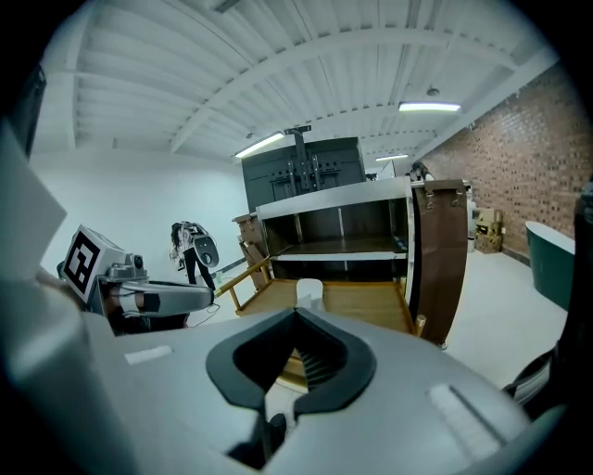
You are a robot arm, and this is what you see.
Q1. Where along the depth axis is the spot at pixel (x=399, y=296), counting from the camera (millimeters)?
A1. 437mm.

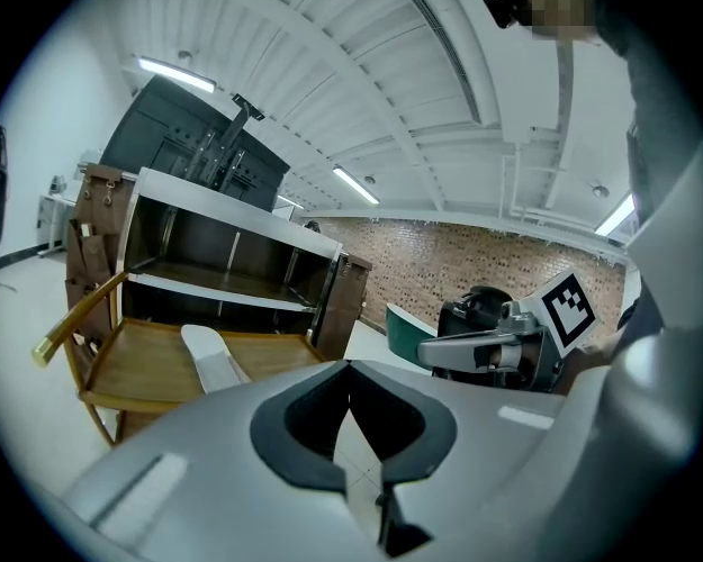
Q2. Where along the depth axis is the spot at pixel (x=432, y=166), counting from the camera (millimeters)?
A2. 2315mm.

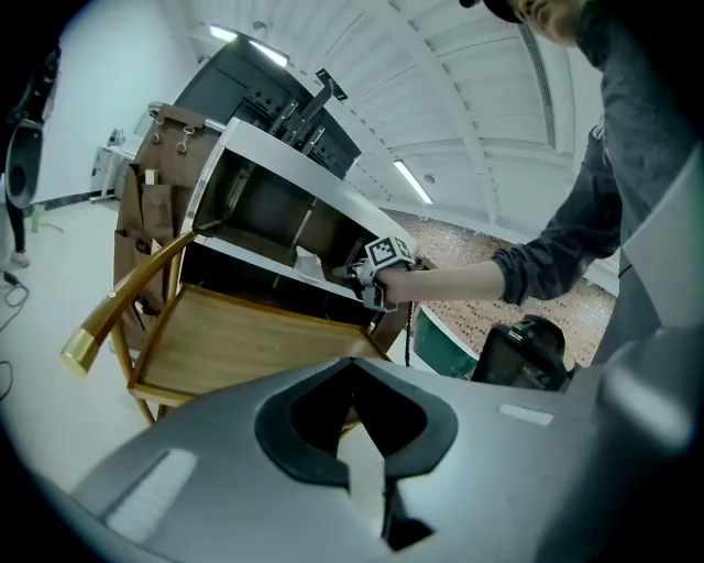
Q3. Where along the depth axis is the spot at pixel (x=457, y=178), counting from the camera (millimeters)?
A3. 2491mm.

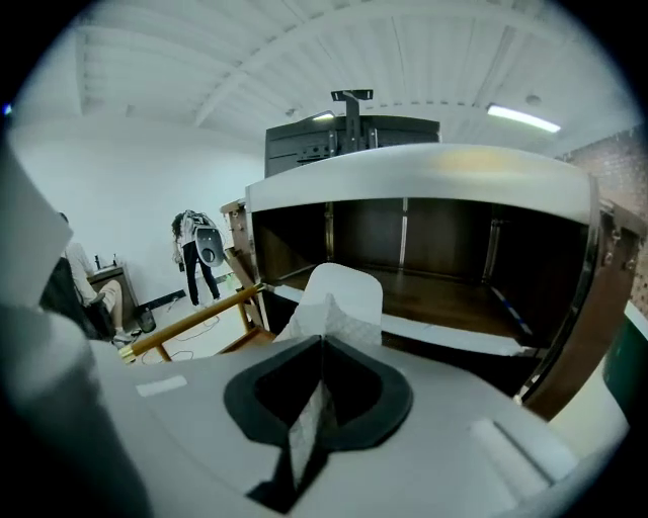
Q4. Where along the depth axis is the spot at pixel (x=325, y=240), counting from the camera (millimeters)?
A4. 794mm.

